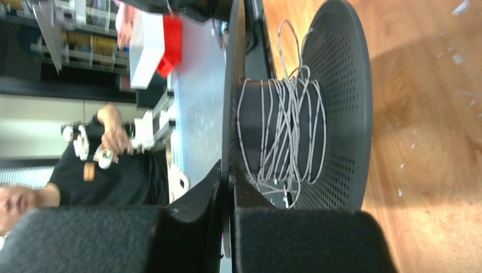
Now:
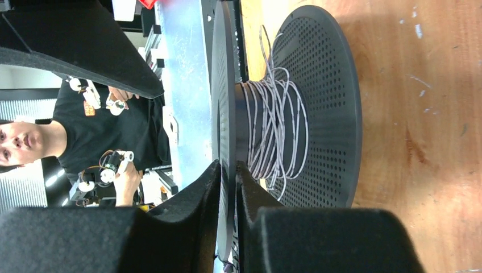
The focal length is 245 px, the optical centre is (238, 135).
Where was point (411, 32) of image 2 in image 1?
[450, 61]
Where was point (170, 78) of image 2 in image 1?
[183, 135]
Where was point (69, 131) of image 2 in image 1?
[64, 194]
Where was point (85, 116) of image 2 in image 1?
[83, 181]
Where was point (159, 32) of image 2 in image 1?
[172, 96]
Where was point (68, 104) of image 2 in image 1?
[66, 167]
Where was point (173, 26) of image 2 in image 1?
[191, 89]
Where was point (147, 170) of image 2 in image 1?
hidden
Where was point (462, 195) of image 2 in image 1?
out of view
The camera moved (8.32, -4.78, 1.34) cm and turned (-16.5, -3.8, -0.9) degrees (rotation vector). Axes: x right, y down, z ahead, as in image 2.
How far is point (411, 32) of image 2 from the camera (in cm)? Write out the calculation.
In image 1: (450, 61)
Lens distortion: small
Without the rotation = (450, 61) rotated by (16.5, 3.8, 0.9) degrees = (518, -30)
Disparity in x = 518 − 411 = 107 px
Pixels from centre = 518 − 238 = 280 px
Depth = (focal length × move right − pixels from centre × move ahead) ÷ disparity = (245 × 8.32 − 280 × 1.34) ÷ 107 = (2038.4 − 375.2) ÷ 107 = 1663.2 ÷ 107 = 15.5 cm
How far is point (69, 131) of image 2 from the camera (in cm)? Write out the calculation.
In image 1: (64, 194)
Lens distortion: small
Without the rotation = (64, 194) rotated by (16.5, 3.8, 0.9) degrees = (91, 119)
Disparity in x = 91 − 69 = 22 px
Pixels from centre = 91 − 238 = -147 px
Depth = (focal length × move right − pixels from centre × move ahead) ÷ disparity = (245 × 8.32 − (-147) × 1.34) ÷ 22 = (2038.4 − (-196.98)) ÷ 22 = 2235.38 ÷ 22 = 101.6 cm
